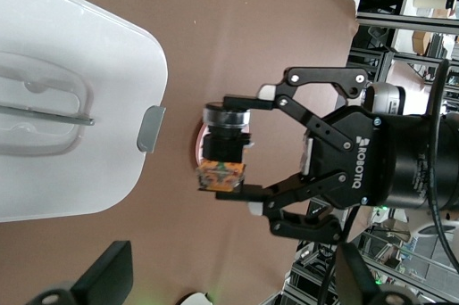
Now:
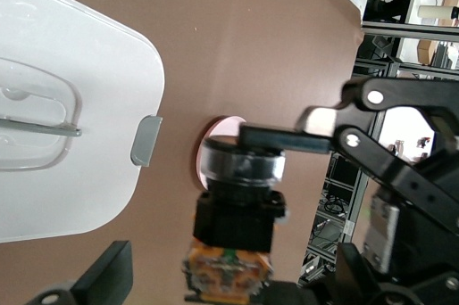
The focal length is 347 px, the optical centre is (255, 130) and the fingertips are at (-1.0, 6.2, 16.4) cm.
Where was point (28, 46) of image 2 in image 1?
[46, 44]
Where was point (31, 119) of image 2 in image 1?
[50, 110]
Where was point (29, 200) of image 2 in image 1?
[47, 182]
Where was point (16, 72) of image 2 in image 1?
[36, 68]
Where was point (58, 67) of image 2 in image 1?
[72, 62]
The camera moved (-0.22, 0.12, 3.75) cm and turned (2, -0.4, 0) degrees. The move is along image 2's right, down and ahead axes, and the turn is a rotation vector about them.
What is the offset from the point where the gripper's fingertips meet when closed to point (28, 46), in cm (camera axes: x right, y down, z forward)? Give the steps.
Same point in image 1: (46, 44)
Lens distortion: small
With the camera's turn undone = (46, 44) rotated by (-2, 0.4, 0) degrees = (51, 57)
Disparity in x = 51 - 28 = 23 px
Pixels from centre = 51 - 255 = -204 px
Depth = (focal length * move right - pixels from centre * move ahead) / disparity = (347 * (-0.22) - (-204) * 3.75) / 23 = (-76.34 - (-765)) / 23 = 688.66 / 23 = 29.9 cm
Right of the camera ≈ -19.8 cm
Down from the camera ≈ -7.3 cm
Offset = (right, down, depth) - fingertips = (-19.8, -7.3, 29.9) - (-1.0, 6.2, 16.4) = (-18.8, -13.5, 13.5) cm
Between the fingers? no
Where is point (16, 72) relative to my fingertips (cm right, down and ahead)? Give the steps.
Same point in image 1: (36, 68)
Lens distortion: small
With the camera's turn undone = (36, 68) rotated by (-2, 0.4, 0) degrees = (41, 81)
Disparity in x = 41 - 16 = 25 px
Pixels from centre = 41 - 255 = -214 px
Depth = (focal length * move right - pixels from centre * move ahead) / disparity = (347 * (-0.22) - (-214) * 3.75) / 25 = (-76.34 - (-802.5)) / 25 = 726.16 / 25 = 29.0 cm
Right of the camera ≈ -20.2 cm
Down from the camera ≈ -4.9 cm
Offset = (right, down, depth) - fingertips = (-20.2, -4.9, 29.0) - (-1.0, 6.2, 16.4) = (-19.2, -11.1, 12.6) cm
Between the fingers? no
